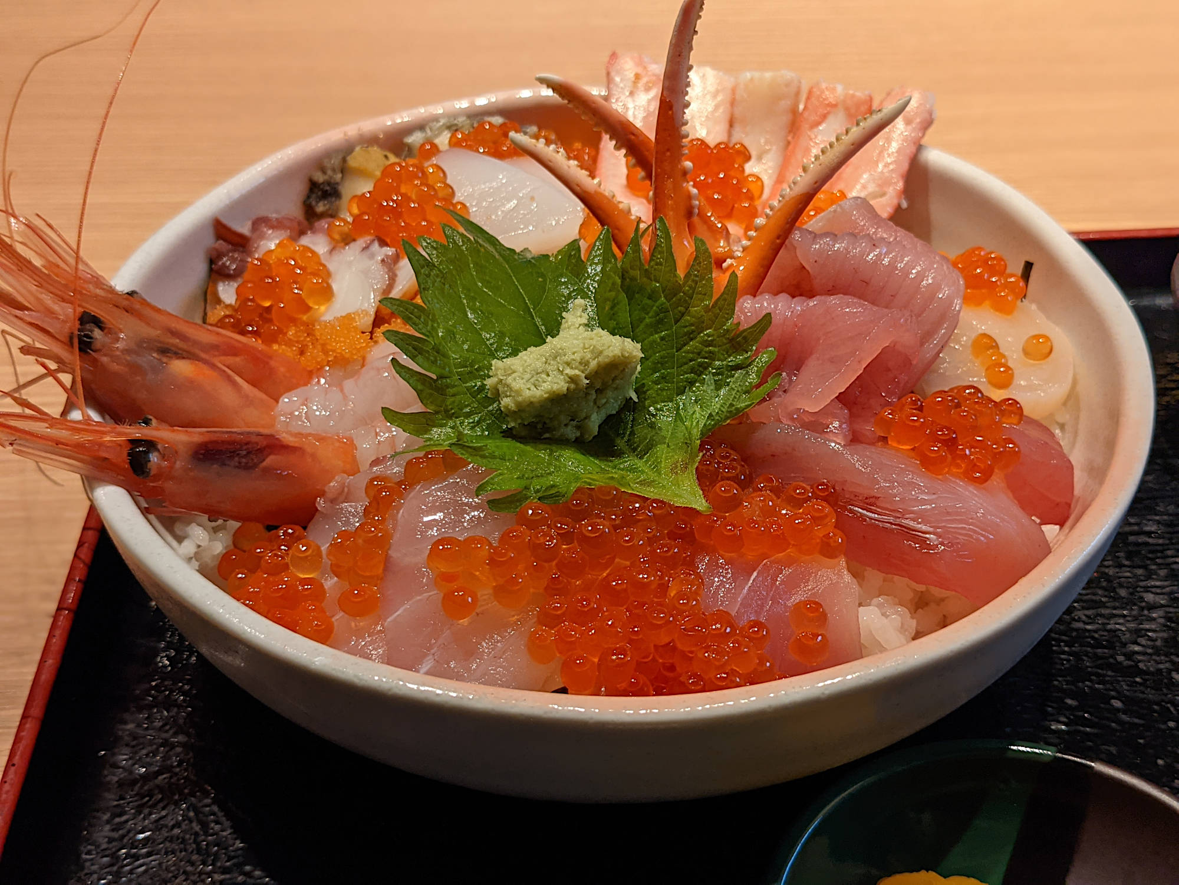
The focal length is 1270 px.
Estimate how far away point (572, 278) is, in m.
0.260
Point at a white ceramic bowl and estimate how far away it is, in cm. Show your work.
Pixel: (711, 718)
Endpoints: (166, 611), (1132, 487)
Size in the image = sqrt((1132 - 166)^2 + (611 - 487)^2) = 974 px
Physical size: about 16.3 cm
Distance = focal length * physical size / size in the image = 1270 * 16.3 / 974 = 21.3 cm
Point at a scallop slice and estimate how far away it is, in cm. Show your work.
Pixel: (1010, 340)
Endpoints: (942, 349), (1072, 368)
Size in the image = sqrt((1072 - 942)^2 + (368 - 349)^2) = 131 px
Physical size: about 2.9 cm
Distance = focal length * physical size / size in the image = 1270 * 2.9 / 131 = 28.1 cm
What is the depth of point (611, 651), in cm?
21.4
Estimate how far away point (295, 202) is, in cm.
32.8
